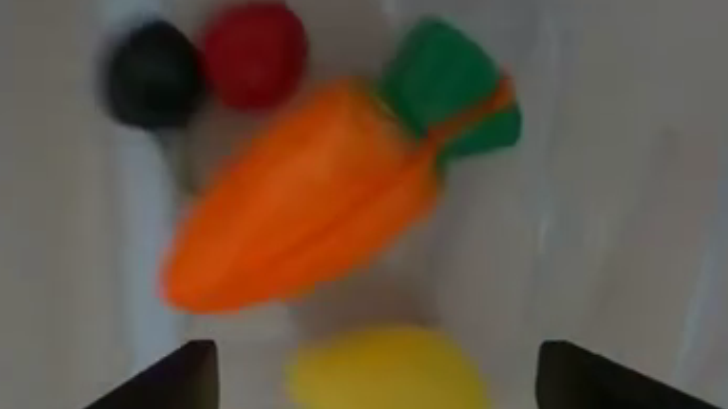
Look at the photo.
- For a straight-on approach to the yellow lemon, what lateral and vertical repositioning does the gripper need first? (in inches)
= right: 0.2, then down: 1.1
- After going 0.8 inches forward, am I still short of the yellow lemon? Return a boolean.
= true
